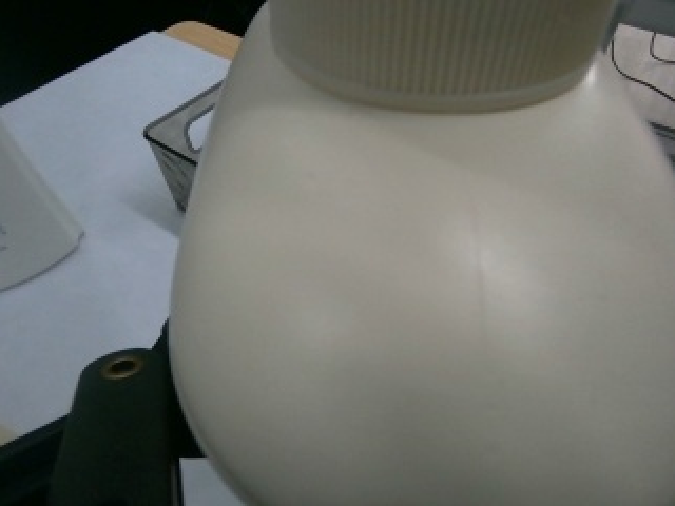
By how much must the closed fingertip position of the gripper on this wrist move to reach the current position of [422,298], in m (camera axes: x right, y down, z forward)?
(0.001, -0.001, -0.054)

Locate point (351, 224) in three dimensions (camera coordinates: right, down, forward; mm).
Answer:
(2, -4, 63)

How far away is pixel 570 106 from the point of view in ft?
0.23

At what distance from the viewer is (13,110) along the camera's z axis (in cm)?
47.5

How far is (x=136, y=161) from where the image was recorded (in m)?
0.42

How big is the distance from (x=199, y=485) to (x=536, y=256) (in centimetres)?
25.3

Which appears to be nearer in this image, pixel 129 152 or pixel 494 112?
pixel 494 112

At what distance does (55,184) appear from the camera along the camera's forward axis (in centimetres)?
40.5

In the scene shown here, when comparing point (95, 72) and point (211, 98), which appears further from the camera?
point (95, 72)

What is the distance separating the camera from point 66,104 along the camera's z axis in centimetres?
48.0

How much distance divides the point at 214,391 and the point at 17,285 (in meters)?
0.35

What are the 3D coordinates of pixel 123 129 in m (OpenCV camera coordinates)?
(-0.210, -0.121, 0.452)

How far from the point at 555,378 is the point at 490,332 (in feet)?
0.03

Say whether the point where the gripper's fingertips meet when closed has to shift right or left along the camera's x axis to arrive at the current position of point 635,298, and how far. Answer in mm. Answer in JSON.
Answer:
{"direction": "right", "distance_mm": 31}

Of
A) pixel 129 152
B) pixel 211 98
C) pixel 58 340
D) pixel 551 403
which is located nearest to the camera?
pixel 551 403

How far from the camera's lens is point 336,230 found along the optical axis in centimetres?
6.4

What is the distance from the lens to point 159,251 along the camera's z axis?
1.168ft

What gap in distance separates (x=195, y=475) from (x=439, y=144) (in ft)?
0.83

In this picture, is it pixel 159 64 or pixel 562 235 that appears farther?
pixel 159 64

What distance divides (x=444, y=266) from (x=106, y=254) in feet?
1.16

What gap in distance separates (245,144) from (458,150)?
3.4 centimetres

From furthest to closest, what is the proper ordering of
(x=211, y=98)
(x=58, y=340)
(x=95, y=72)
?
(x=95, y=72) > (x=211, y=98) > (x=58, y=340)

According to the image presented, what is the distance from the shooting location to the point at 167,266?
0.35 metres

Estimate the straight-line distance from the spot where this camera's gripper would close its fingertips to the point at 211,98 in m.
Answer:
0.31

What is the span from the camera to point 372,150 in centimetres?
6.7

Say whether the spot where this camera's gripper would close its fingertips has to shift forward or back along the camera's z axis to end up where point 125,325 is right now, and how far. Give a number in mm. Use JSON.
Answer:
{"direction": "forward", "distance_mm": 204}

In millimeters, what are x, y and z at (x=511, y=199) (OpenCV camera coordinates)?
(24, -7, 63)
